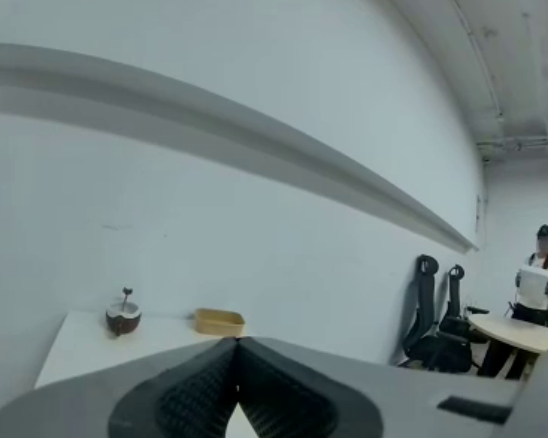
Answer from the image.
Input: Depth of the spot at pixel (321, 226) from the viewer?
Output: Approximately 110.6 cm.
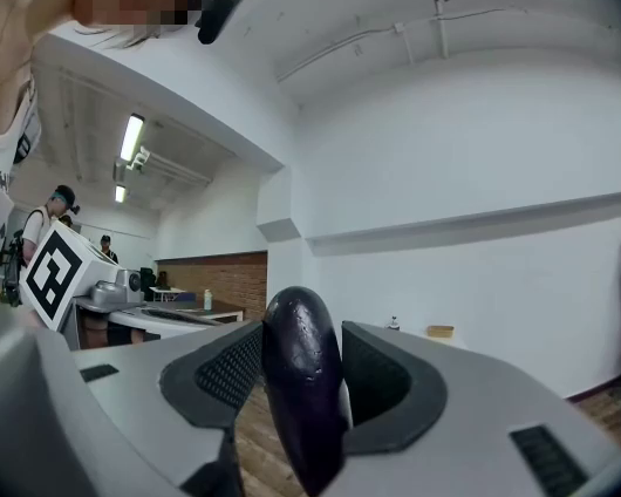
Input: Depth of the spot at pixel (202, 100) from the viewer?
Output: Approximately 85.4 cm.
